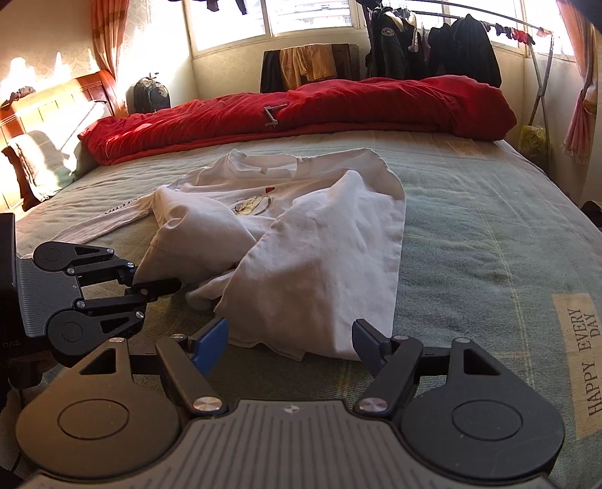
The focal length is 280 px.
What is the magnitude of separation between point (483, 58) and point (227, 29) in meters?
2.169

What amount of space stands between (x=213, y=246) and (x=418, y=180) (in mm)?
371

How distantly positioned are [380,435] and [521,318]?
0.799ft

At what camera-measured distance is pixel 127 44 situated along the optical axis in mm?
1260

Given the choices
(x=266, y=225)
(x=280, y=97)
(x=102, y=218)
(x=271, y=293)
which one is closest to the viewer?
(x=271, y=293)

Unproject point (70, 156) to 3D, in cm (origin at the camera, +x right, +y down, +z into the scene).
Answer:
(-106.6, -49.2, 97.0)

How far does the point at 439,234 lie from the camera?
0.304m

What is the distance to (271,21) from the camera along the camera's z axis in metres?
1.835

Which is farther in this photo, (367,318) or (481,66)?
(481,66)

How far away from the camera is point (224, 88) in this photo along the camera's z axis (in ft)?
7.530

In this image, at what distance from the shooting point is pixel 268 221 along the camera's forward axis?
266mm

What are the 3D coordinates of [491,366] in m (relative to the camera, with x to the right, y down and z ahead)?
(0.060, 0.033, 0.064)

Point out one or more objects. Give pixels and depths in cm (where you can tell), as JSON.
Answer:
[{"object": "red duvet", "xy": [338, 109], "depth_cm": 72.7}, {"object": "clothes rack", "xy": [540, 91]}, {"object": "bed", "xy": [489, 233], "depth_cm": 29.6}, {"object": "wooden headboard", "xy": [49, 109]}]

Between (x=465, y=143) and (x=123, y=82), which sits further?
(x=123, y=82)

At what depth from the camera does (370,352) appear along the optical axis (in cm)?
10.2

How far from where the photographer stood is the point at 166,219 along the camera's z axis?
0.245 m

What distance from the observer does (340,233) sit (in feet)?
0.749

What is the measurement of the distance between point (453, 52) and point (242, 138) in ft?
5.715
